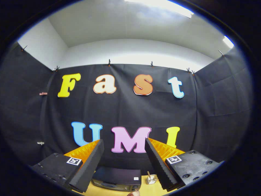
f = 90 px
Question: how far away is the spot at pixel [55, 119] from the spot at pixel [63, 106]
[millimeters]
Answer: Around 224 mm, point to point.

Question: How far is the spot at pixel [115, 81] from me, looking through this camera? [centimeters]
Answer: About 88.5 cm.

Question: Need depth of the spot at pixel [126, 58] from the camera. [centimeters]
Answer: The depth is 122.9 cm.

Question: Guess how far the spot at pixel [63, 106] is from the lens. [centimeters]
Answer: Around 77.3 cm.

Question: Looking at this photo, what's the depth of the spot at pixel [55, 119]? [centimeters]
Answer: 71.1 cm or so.

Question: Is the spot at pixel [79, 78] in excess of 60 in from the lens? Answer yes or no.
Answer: No

